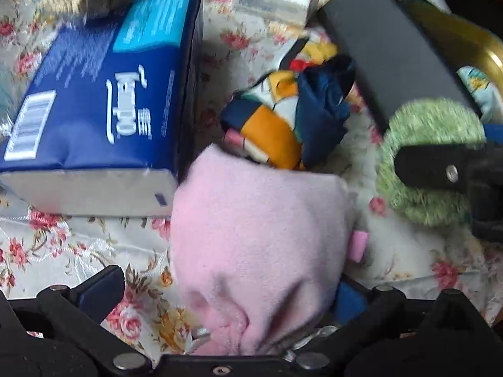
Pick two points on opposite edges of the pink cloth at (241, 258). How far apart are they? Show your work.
Actual size ≈ 7.2 cm
Opposite edges: (169, 240), (338, 283)
Size in the image = √((338 − 169)² + (283 − 240)²) = 174 px
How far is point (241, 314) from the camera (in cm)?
11.5
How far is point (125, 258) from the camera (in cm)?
16.5
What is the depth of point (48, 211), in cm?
16.9
